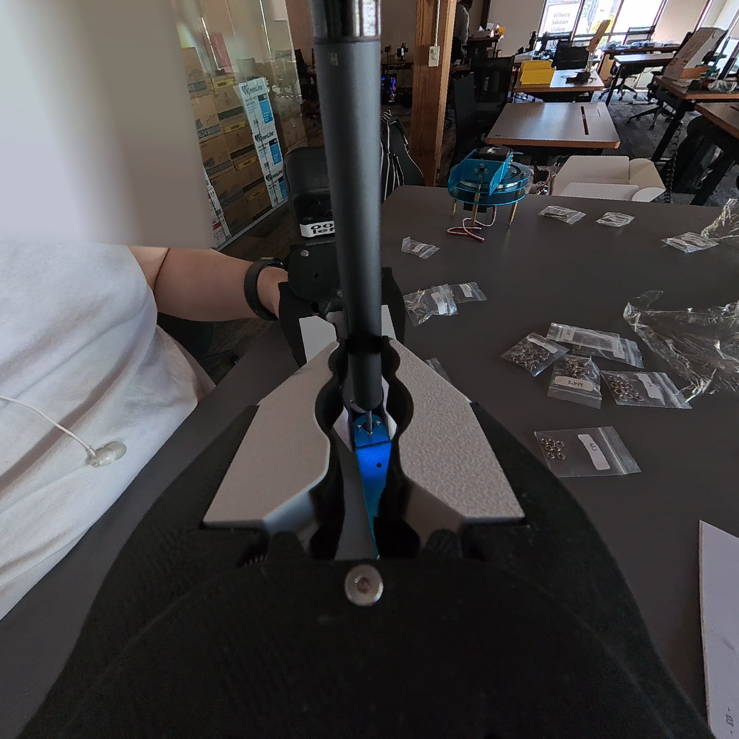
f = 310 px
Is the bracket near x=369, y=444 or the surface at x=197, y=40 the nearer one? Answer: The bracket near x=369, y=444
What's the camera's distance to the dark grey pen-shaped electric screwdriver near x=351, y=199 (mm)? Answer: About 93 mm
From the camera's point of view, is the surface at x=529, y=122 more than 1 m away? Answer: Yes
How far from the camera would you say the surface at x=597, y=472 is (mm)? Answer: About 236 mm
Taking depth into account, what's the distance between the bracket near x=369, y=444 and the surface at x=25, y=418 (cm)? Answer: About 21 cm
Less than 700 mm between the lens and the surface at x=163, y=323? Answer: No
